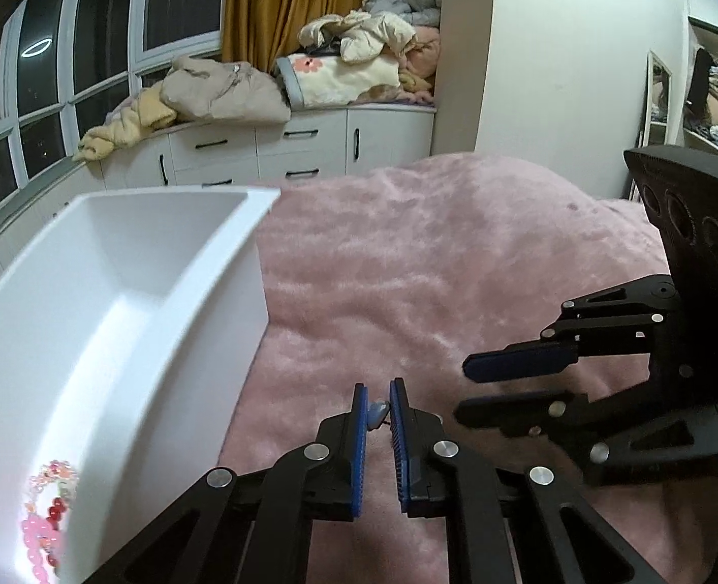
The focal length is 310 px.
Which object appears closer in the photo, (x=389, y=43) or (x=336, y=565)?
(x=336, y=565)

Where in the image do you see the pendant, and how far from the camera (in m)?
(376, 412), 0.107 m

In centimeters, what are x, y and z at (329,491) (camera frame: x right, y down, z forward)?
(-0.8, 4.9, 6.6)

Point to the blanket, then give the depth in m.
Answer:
(419, 266), 0.256 m

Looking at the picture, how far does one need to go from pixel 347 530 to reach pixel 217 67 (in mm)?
1470

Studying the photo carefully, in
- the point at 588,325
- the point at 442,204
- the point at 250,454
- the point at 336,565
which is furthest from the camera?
the point at 442,204

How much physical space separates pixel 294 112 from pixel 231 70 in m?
0.340

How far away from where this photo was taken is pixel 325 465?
74 mm

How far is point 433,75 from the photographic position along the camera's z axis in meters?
1.084

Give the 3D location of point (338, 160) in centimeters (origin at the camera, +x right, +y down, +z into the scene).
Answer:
(-8.7, -54.1, 120.5)

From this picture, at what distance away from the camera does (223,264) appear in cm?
11.1

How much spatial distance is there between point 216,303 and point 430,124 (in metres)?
1.311

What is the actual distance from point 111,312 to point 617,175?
74.07 inches

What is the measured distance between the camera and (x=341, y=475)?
71 mm

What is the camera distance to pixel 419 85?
3.651ft

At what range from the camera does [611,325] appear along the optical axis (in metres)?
0.116

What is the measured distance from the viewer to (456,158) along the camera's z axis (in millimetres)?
391

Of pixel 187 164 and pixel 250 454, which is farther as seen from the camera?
pixel 187 164

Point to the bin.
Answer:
[191, 359]

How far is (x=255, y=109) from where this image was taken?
0.932 meters
